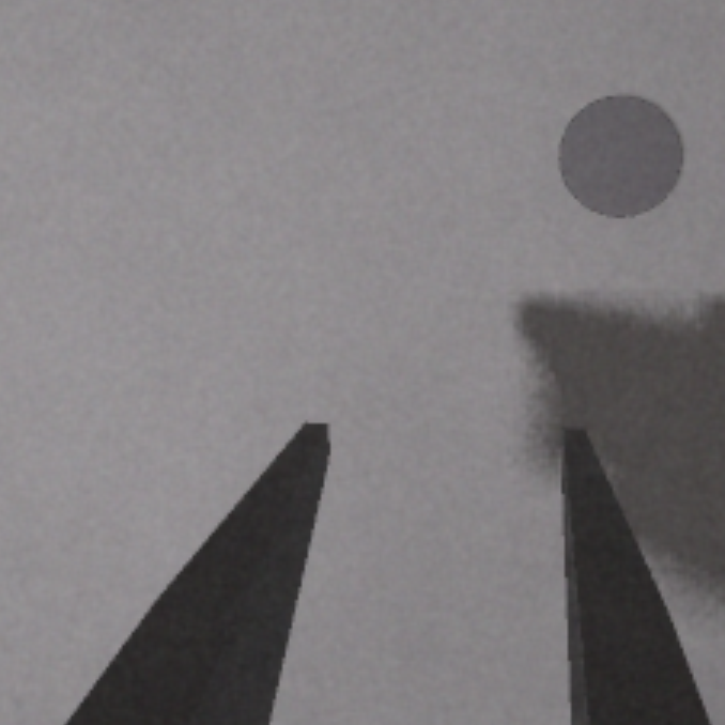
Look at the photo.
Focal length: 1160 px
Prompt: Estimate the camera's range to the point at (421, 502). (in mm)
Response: 240

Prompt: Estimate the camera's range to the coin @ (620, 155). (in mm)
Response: 224

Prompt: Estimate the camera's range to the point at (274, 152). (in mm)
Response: 232

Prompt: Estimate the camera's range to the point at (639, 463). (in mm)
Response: 236

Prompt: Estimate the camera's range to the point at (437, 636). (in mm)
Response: 244

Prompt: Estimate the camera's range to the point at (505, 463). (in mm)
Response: 238

